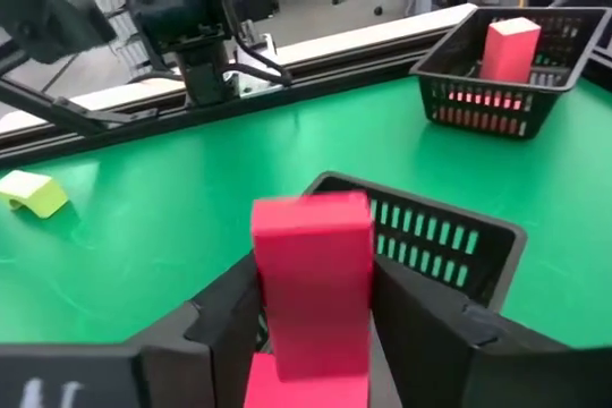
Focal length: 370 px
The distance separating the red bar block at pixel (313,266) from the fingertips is 0.7 in.
